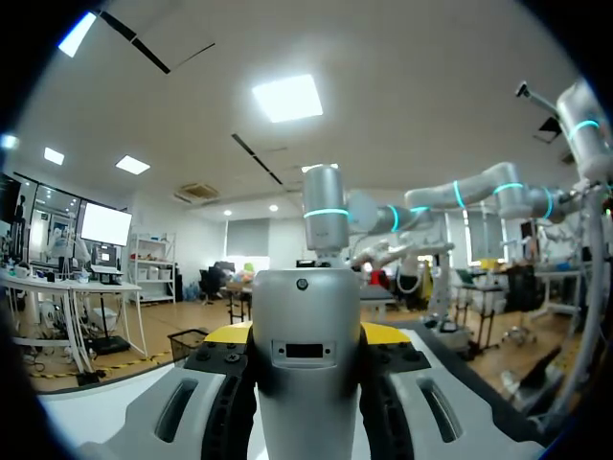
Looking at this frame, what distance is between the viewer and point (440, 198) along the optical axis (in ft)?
2.12

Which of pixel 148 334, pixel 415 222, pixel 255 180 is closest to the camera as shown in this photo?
pixel 415 222

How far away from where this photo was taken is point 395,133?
224.5 centimetres

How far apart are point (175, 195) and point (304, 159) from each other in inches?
129.38

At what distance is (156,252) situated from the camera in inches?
155.02

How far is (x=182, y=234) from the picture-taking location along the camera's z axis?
15.522ft

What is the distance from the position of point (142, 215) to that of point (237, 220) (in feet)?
9.66

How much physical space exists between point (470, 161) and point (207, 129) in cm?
405.8

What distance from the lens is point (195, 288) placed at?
16.005ft

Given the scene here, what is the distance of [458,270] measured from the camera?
2.07 m

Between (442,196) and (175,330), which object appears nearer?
(442,196)

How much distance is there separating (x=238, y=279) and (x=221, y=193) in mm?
2679

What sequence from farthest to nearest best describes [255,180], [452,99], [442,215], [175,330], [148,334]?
[442,215]
[255,180]
[175,330]
[148,334]
[452,99]

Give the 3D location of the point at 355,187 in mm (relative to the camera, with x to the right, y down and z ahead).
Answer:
(927, -1034, 4061)

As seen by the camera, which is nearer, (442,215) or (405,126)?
(405,126)

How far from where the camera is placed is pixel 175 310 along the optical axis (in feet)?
10.91

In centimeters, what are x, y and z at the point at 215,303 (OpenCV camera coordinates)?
(-247.9, 172.4, 468.9)

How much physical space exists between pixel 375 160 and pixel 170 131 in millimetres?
3076

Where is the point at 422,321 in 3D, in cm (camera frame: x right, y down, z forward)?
(134.8, 101.8, 203.4)

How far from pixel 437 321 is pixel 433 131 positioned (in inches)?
93.49

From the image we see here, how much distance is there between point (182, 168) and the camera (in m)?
2.87

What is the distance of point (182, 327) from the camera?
244.5cm

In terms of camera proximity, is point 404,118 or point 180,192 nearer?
point 404,118
